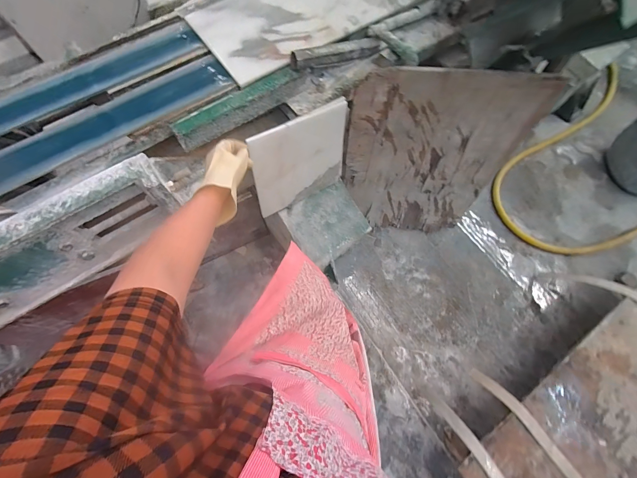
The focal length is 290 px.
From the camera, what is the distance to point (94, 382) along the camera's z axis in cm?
16.8

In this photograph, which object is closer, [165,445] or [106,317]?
[165,445]

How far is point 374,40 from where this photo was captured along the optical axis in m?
0.816

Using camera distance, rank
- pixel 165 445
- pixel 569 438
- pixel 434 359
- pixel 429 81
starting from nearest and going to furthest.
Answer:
pixel 165 445 → pixel 429 81 → pixel 569 438 → pixel 434 359

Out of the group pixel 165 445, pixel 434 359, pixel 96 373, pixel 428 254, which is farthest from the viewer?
pixel 428 254

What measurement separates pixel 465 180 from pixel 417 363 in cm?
75.0

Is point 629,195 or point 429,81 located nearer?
point 429,81

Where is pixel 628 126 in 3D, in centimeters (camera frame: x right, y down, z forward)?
(148.7, -53.7, 141.0)

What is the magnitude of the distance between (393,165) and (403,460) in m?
1.074

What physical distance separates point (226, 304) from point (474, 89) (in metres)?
1.177

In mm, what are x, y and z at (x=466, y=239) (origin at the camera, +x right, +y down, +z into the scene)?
(705, 2, 1402)

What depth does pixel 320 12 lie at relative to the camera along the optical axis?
815 mm

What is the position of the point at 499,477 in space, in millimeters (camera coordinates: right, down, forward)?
(534, 703, 865)

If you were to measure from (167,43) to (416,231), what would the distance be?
1.171m

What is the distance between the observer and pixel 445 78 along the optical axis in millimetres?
768

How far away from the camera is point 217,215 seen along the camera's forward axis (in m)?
0.449

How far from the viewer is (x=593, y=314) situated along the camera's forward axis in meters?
1.186

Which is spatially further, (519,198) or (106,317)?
(519,198)

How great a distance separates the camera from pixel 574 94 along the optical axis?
4.858 feet

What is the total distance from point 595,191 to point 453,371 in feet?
3.853

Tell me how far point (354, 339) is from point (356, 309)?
2.002ft

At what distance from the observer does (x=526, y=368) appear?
118.1cm

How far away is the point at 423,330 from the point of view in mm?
1247
